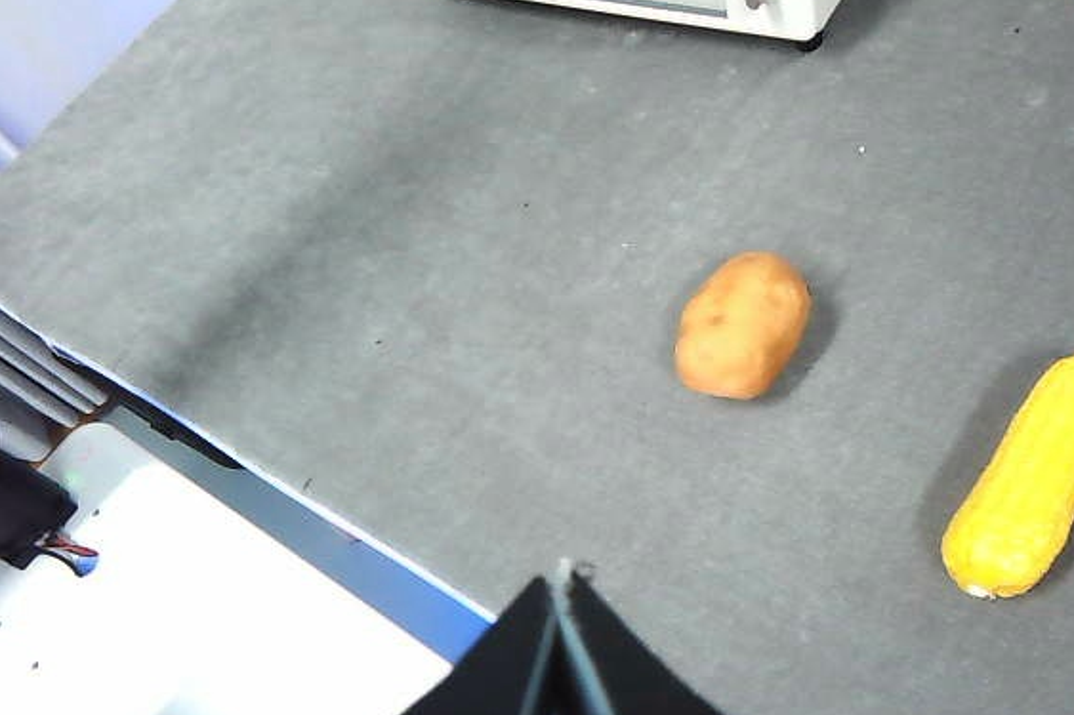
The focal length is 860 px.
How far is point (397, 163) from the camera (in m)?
0.667
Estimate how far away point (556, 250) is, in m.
0.579
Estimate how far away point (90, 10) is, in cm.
137.7
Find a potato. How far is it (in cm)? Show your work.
Pixel: (746, 317)
Endpoints: (699, 389), (785, 261)
Apparent span = √((785 − 699)² + (389 − 261)²) = 154 px
Real span ≈ 8.3 cm
Depth = focal length × real span ÷ apparent span = 860 × 8.3 ÷ 154 = 46.4 cm
